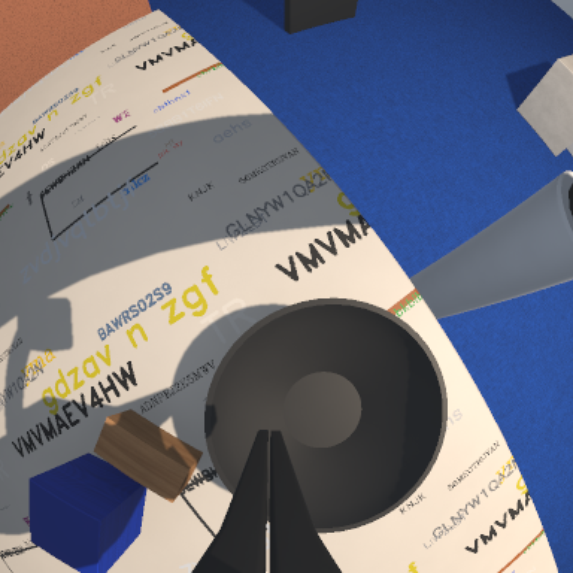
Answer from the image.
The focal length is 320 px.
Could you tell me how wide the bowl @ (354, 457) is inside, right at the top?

0.108 m

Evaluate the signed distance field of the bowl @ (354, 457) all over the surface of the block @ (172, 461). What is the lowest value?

0.018 m

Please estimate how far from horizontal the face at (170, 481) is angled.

1 degree

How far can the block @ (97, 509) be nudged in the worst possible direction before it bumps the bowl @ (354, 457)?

0.058 m

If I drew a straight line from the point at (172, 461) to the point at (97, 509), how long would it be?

0.047 m

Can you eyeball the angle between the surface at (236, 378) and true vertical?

36 degrees

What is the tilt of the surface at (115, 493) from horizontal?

90 degrees

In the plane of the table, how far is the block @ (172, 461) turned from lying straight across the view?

26 degrees

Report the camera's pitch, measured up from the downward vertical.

12 degrees

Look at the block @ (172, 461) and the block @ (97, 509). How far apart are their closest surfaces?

0.012 m

